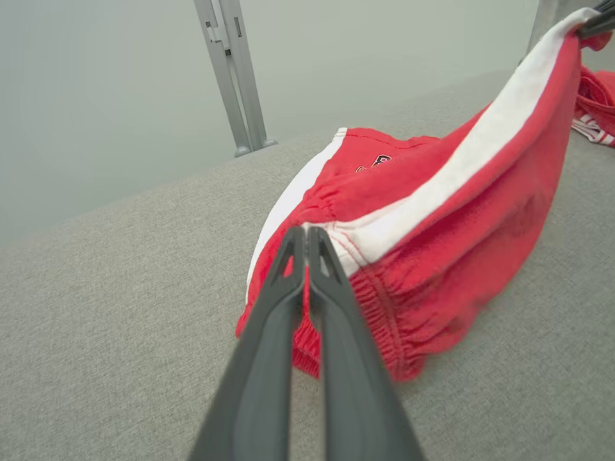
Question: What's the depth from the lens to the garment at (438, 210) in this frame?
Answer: 13.0cm or so.

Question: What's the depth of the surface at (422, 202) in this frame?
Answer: 13.0cm or so.

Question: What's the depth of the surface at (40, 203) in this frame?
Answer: 60.9cm or so.

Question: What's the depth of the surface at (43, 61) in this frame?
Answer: 49.0cm or so.

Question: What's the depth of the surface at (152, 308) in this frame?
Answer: 25.1cm or so.

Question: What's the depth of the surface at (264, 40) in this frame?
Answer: 63.5cm or so.

